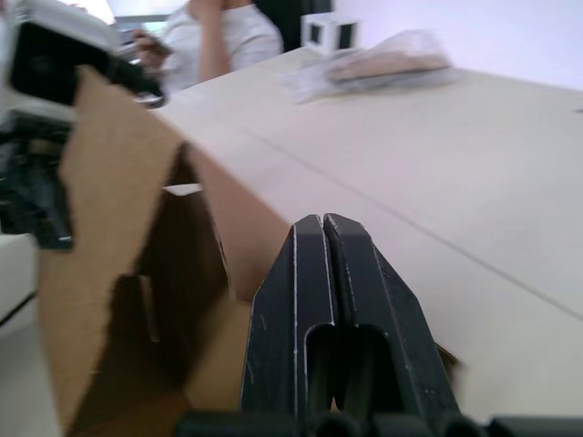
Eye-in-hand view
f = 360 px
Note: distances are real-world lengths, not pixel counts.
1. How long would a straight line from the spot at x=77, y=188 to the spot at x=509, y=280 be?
30.6 centimeters
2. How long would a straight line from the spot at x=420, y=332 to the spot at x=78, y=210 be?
13.5 centimeters
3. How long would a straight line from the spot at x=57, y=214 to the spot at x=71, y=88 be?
7.5 centimeters
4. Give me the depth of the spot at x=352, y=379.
6.4 centimeters
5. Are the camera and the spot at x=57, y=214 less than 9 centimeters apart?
nope
